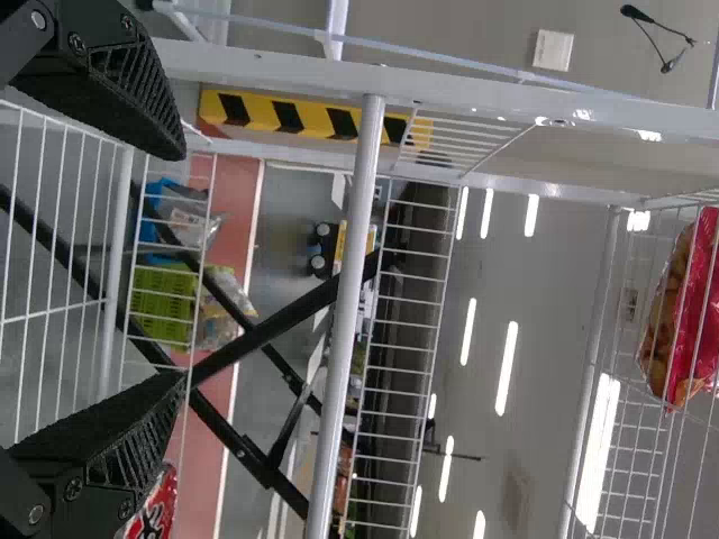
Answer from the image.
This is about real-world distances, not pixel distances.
Input: I'm wondering how far the spot at pixel (x=511, y=44) is from the spot at pixel (x=708, y=340). Tell me briefly.
Output: About 137.3 centimeters, straight-line.
Input: please estimate depth for the spot at pixel (x=518, y=96)
Answer in a sentence.
Output: It's 22.2 centimeters away.
Input: Quick one: depth of the spot at pixel (x=602, y=104)? Tell me briefly.
Output: 22.1 centimeters from the camera.
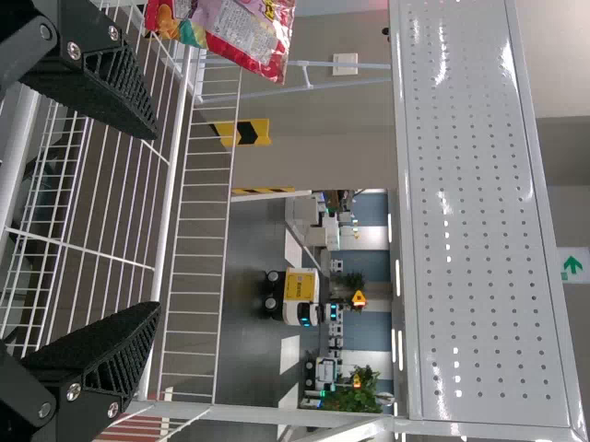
Input: I'm wondering how far the spot at pixel (x=466, y=38) is from the spot at pixel (x=314, y=140). Tell me briefly.
Output: About 122.9 centimeters, straight-line.
Input: please estimate depth for the spot at pixel (x=568, y=225)
Answer in a sentence.
Output: It's 224.0 centimeters away.
Input: Quick one: depth of the spot at pixel (x=524, y=119)? Tell me briefly.
Output: 51.3 centimeters from the camera.
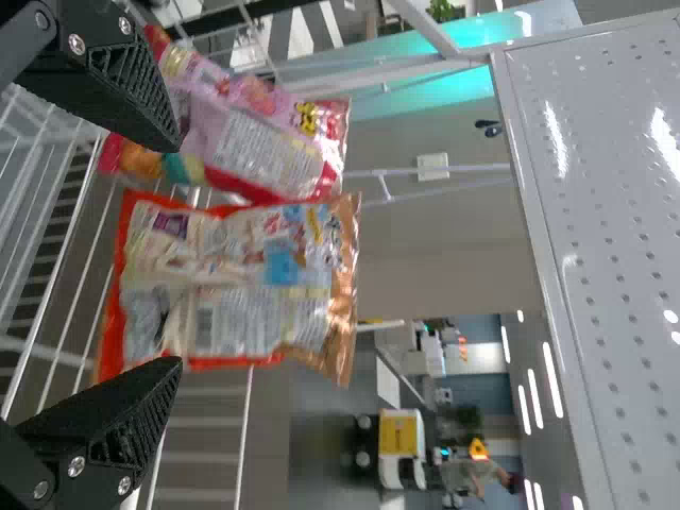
Input: I'm wondering how far the spot at pixel (x=289, y=97) is from the spot at pixel (x=301, y=305). Tell me briefly.
Output: About 22.4 centimeters, straight-line.
Input: please estimate depth for the spot at pixel (x=447, y=307)
Answer in a sentence.
Output: It's 200.1 centimeters away.
Input: Quick one: depth of the spot at pixel (x=289, y=97)? Tell me briefly.
Output: 42.6 centimeters from the camera.
